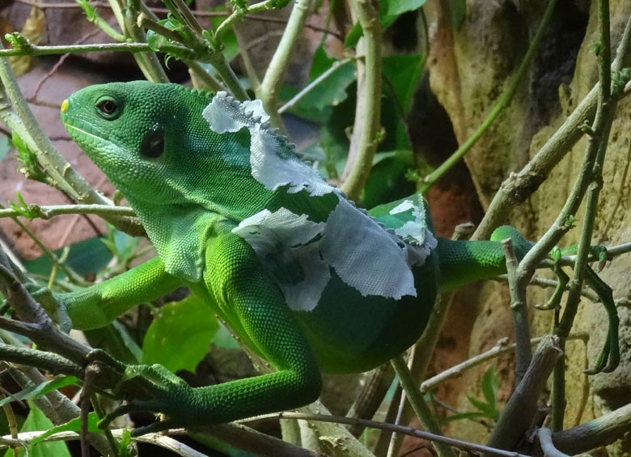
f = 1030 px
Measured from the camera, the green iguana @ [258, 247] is 0.409 m away.
